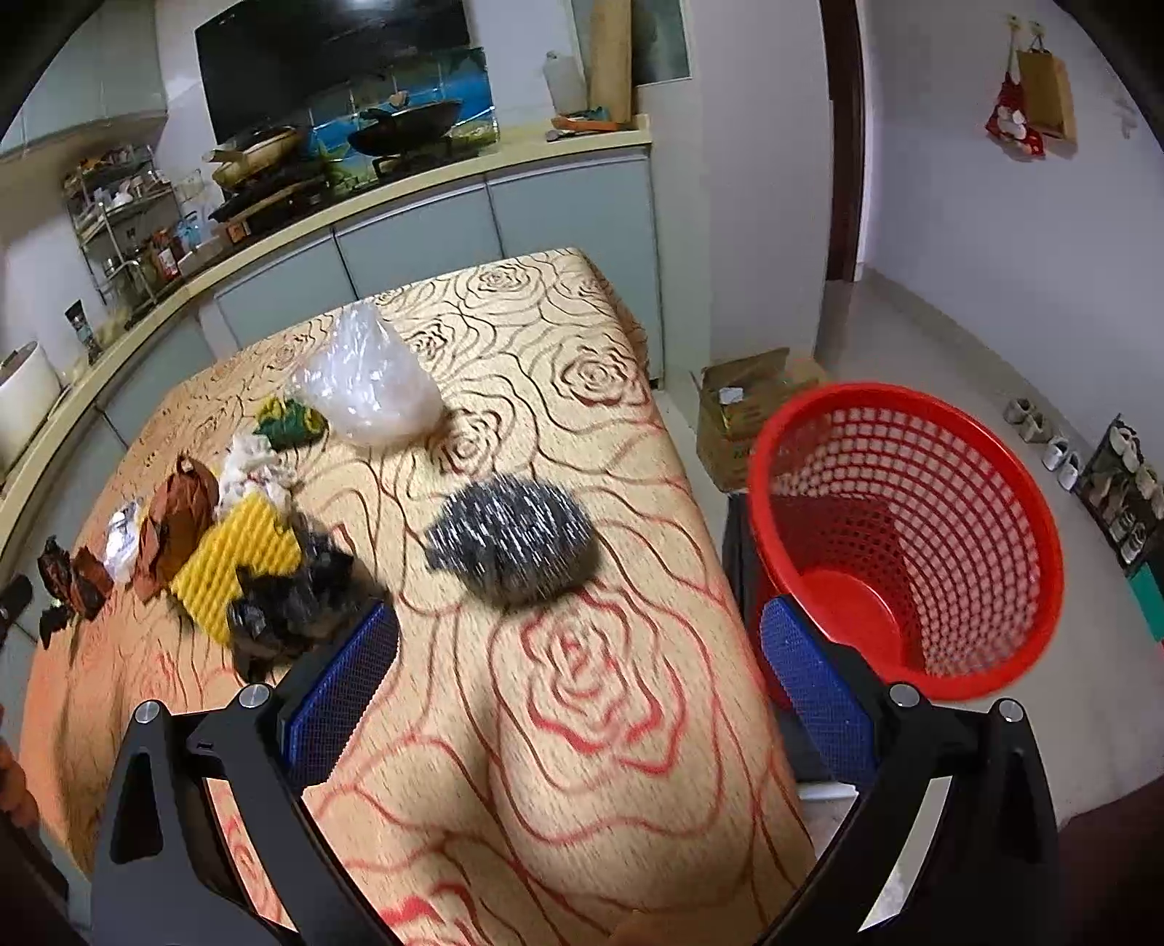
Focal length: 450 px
Say someone nudges the yellow ridged sponge straight toward the middle of the picture. Would it slide right or left?
Right

To move the view from the yellow ridged sponge over to the black-and-silver speckled wrapper, should the camera pan left or right?
Right

From which side should air be blown at the red plastic lattice basket at (946,525) to move it toward the photo's middle, right or left?
Right

